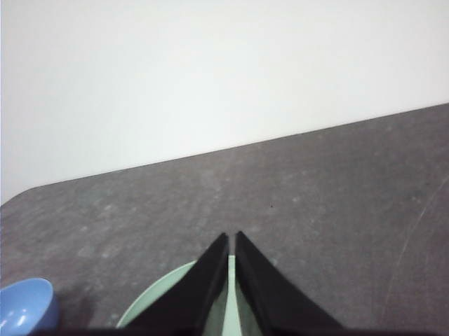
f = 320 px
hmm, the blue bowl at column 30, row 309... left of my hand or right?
Confirmed: left.

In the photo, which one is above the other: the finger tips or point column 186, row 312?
In the photo, the finger tips are above point column 186, row 312.

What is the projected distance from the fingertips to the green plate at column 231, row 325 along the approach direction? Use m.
Around 0.150 m to go.

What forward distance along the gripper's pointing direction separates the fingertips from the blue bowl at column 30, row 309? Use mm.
Roughly 229 mm.

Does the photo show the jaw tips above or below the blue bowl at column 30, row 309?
In the photo, the jaw tips are above the blue bowl at column 30, row 309.

